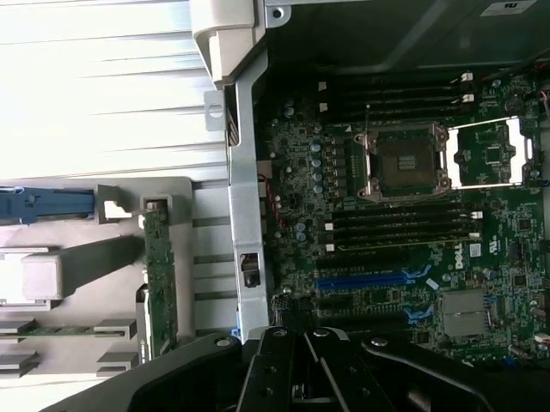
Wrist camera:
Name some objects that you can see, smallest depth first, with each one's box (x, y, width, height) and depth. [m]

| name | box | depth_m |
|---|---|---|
| blue plastic part | [0, 187, 95, 37] | 0.224 |
| metal computer case | [213, 0, 337, 340] | 0.260 |
| green circuit board | [144, 200, 34, 159] | 0.304 |
| gray plastic block | [94, 318, 43, 23] | 0.335 |
| gray plastic block | [96, 352, 42, 25] | 0.336 |
| blue plastic part | [404, 305, 30, 19] | 0.337 |
| green circuit board | [256, 72, 293, 290] | 0.342 |
| green circuit board | [0, 324, 125, 17] | 0.343 |
| blue plastic part | [316, 265, 115, 26] | 0.345 |

